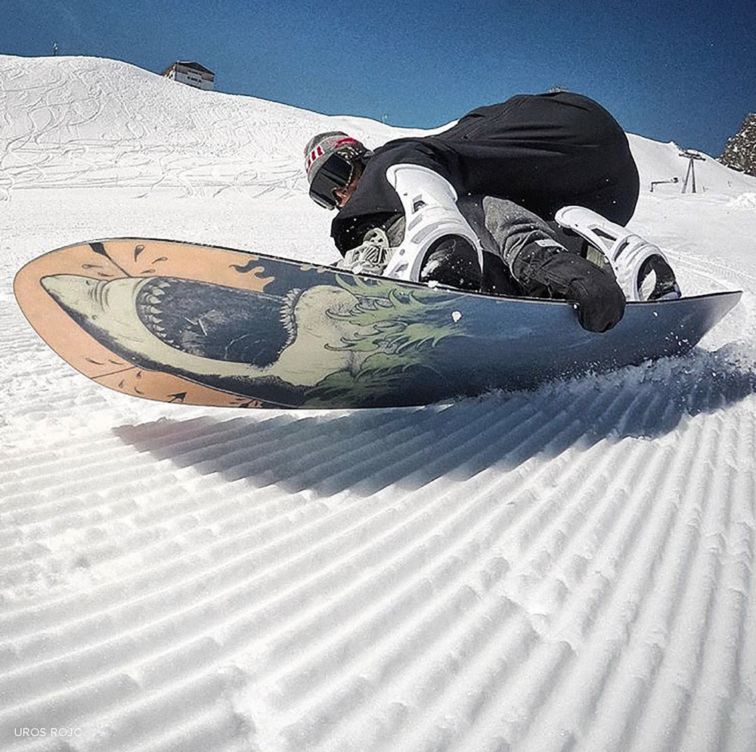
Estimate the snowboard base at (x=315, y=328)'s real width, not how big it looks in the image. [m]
0.271 metres
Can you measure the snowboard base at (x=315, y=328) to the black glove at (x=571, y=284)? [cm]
57.6 centimetres
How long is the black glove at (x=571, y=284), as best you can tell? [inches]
10.4 inches
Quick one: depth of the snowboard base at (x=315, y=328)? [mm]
1779 millimetres
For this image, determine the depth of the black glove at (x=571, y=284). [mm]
1918 millimetres
